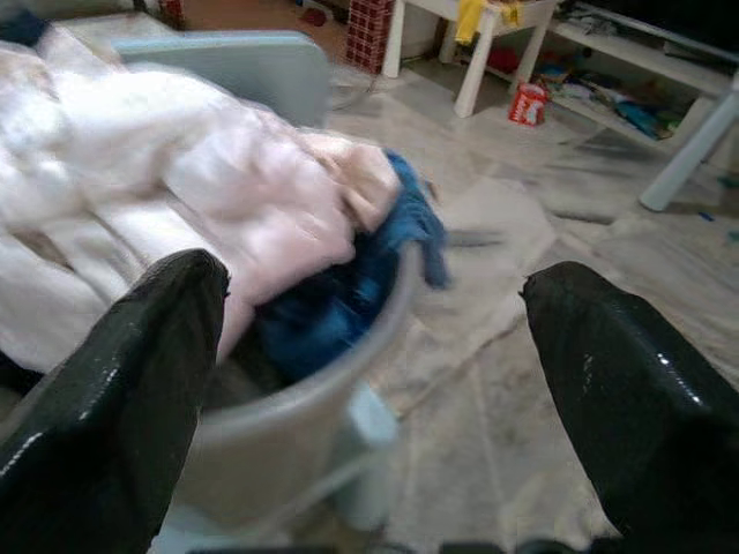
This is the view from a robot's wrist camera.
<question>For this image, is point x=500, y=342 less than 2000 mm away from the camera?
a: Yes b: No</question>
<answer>a: Yes</answer>
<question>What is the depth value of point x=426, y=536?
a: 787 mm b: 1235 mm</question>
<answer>a: 787 mm</answer>
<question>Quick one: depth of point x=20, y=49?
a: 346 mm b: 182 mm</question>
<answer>a: 346 mm</answer>
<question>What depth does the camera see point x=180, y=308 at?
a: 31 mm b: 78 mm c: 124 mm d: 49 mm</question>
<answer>b: 78 mm</answer>
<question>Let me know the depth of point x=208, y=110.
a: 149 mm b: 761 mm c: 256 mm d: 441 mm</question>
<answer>c: 256 mm</answer>
